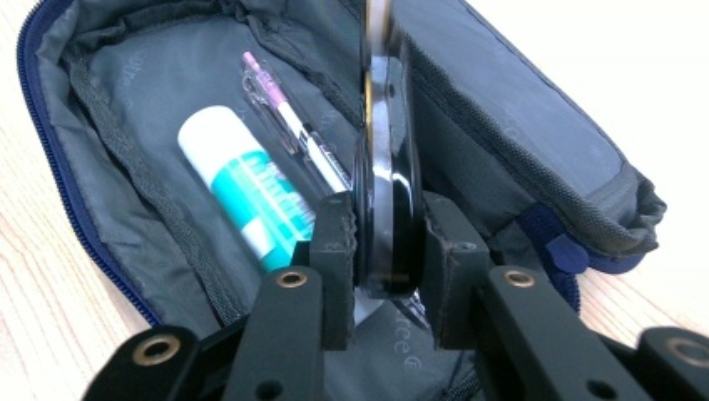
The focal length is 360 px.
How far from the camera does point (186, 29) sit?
0.18 meters

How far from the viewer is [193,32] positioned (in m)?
0.18

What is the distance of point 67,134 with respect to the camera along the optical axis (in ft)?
0.41

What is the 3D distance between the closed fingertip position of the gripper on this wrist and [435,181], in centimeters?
5.3

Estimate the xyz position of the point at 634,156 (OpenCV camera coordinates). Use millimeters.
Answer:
(152, -24, 194)

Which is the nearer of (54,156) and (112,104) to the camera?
(54,156)

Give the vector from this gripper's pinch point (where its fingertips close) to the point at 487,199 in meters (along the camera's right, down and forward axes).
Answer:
(0.042, -0.009, 0.025)

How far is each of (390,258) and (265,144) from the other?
0.10 meters

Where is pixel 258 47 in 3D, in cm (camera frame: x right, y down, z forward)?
(-4.8, -7.8, 18.3)

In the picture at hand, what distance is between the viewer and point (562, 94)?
17.5cm

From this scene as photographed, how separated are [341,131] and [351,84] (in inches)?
0.88

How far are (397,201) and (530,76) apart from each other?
0.438ft

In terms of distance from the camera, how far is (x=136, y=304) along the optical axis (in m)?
0.10

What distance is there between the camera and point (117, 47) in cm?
16.4

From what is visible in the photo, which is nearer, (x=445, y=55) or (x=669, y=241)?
(x=445, y=55)

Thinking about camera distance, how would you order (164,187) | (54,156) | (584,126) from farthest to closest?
(584,126) → (164,187) → (54,156)

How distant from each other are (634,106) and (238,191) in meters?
0.23

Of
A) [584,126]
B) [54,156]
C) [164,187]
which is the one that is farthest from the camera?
[584,126]

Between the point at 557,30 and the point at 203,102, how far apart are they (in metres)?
0.22

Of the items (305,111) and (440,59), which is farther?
(305,111)

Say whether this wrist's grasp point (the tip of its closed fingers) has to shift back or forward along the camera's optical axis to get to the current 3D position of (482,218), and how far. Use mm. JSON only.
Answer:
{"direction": "forward", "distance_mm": 31}

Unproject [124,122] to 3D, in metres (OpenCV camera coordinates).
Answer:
(-0.095, -0.033, 0.150)

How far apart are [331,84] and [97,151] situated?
10.1 cm

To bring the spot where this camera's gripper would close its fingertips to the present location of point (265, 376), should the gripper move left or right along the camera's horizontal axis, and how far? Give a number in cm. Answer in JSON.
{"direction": "left", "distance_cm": 2.1}

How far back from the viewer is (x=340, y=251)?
7.4 centimetres

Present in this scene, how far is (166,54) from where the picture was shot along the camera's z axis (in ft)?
0.56

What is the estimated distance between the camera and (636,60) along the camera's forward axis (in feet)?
0.75
